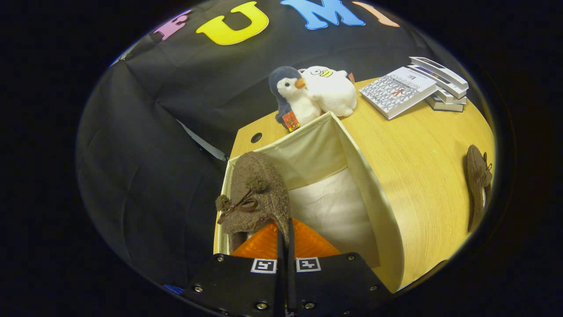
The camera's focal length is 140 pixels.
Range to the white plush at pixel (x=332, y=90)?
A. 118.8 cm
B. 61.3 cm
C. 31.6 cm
C. 31.6 cm
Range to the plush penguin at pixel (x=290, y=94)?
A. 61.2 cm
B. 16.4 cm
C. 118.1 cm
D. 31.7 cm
D. 31.7 cm
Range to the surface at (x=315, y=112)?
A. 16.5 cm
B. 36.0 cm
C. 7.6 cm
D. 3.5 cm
B. 36.0 cm
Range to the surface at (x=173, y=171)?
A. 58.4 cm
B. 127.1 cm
A. 58.4 cm
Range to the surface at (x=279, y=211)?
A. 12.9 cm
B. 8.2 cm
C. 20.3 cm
A. 12.9 cm
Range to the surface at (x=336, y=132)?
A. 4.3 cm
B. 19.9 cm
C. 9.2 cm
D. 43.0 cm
B. 19.9 cm
